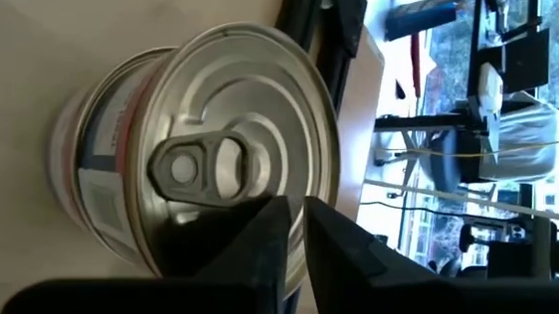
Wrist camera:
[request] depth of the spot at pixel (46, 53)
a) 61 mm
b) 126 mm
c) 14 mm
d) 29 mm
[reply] b) 126 mm
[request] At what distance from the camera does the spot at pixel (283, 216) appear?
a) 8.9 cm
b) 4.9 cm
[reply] a) 8.9 cm
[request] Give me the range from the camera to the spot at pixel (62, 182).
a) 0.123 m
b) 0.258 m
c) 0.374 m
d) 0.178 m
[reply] a) 0.123 m
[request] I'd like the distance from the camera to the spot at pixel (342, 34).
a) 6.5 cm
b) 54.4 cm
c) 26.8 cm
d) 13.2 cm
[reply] c) 26.8 cm
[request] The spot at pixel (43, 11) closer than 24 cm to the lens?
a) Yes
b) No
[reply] a) Yes
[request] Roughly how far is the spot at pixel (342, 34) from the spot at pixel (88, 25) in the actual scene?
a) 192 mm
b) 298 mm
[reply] a) 192 mm
